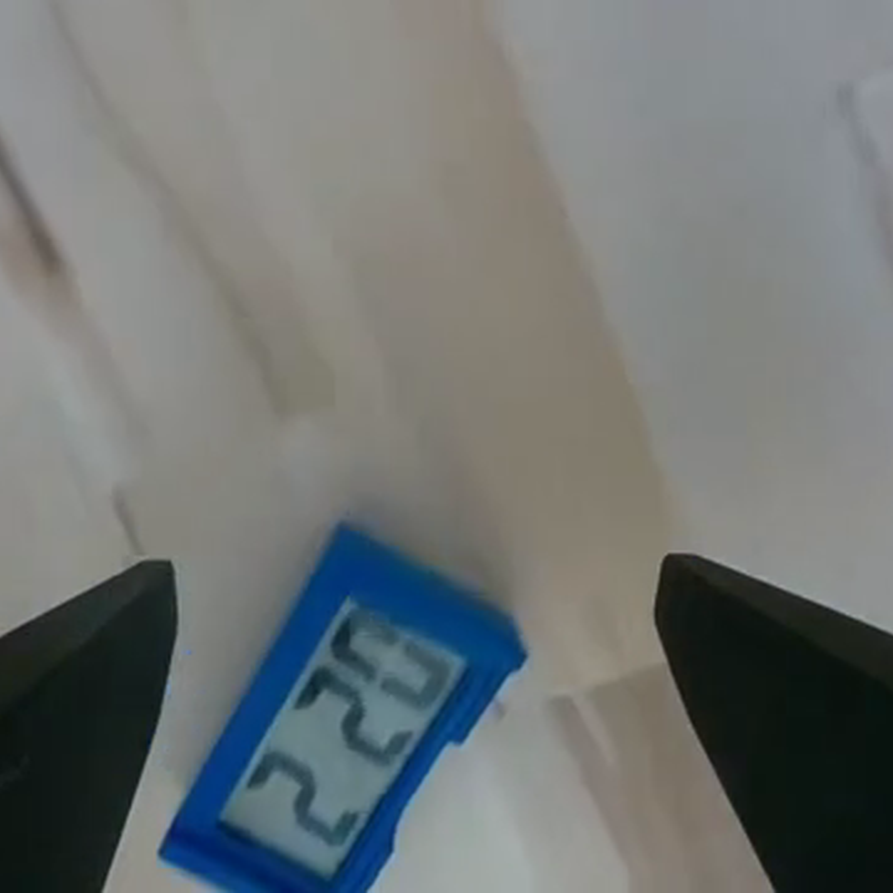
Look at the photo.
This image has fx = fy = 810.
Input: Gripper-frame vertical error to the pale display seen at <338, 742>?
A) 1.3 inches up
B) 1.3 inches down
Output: B
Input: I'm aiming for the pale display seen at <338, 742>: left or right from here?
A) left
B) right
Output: A
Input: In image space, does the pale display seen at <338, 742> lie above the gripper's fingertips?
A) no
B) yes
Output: A
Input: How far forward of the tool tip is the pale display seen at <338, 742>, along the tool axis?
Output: 0.4 inches.
